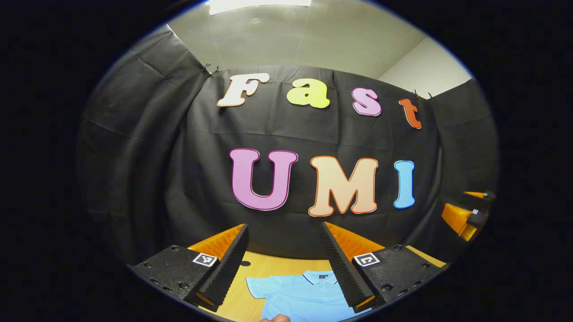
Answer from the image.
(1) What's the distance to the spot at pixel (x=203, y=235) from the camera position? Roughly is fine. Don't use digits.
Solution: Twenty-three inches
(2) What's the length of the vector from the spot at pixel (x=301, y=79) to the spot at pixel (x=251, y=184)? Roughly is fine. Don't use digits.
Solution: Twenty-eight inches
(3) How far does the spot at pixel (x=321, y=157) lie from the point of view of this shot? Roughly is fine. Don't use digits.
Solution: Twenty-three inches
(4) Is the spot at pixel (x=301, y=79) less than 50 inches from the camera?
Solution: Yes
